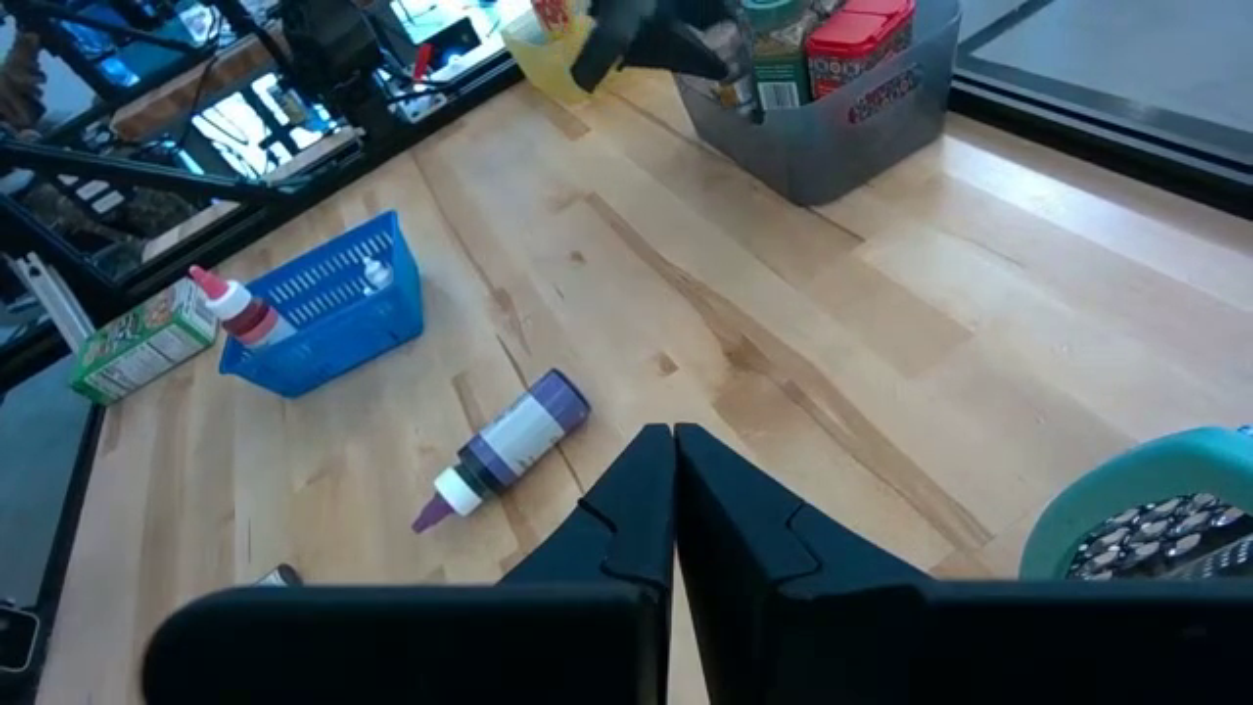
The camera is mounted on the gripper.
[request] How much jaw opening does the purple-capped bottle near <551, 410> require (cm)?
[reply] 3.4 centimeters
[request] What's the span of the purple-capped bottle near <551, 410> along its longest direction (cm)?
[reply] 12.0 centimeters
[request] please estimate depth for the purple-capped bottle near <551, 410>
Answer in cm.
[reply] 36.1 centimeters
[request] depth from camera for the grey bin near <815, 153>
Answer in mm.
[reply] 400 millimeters
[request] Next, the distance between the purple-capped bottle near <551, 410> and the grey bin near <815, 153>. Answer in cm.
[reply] 23.1 centimeters
